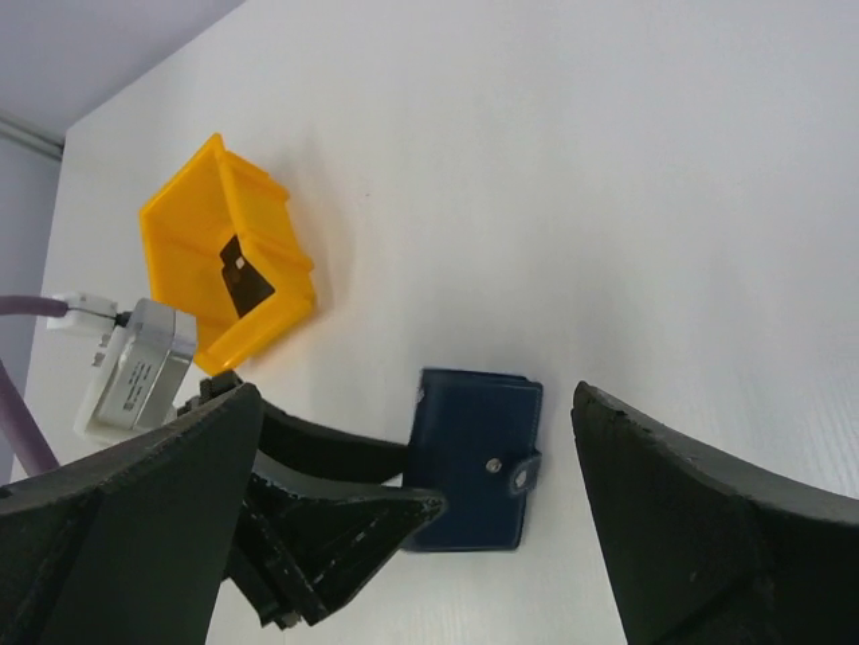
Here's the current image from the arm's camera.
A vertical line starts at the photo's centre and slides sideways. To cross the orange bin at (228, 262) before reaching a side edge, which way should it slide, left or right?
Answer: left
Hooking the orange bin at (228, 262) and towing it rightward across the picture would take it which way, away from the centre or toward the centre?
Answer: toward the centre
